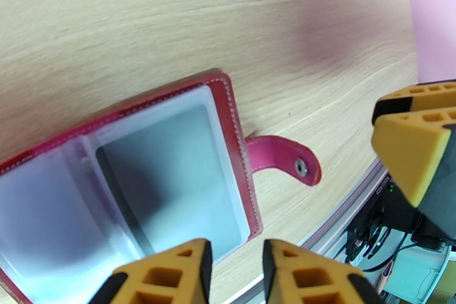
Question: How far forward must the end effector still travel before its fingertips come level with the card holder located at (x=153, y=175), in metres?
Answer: About 0.028 m.

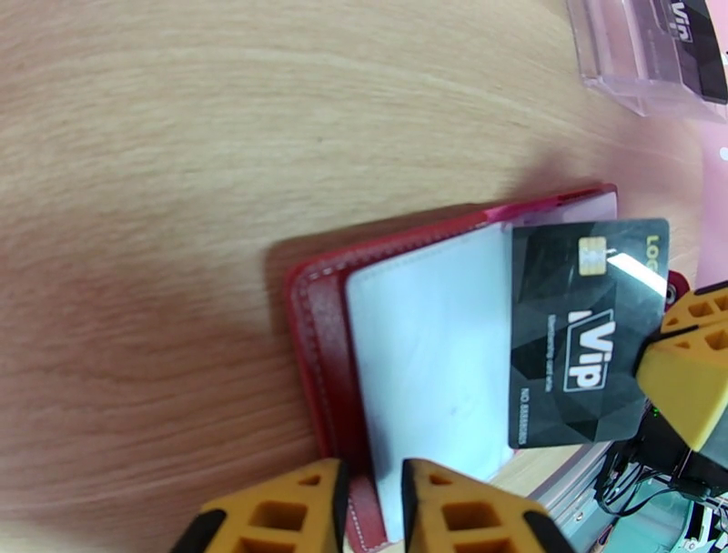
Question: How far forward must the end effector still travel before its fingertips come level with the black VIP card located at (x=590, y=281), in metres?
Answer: About 0.031 m.

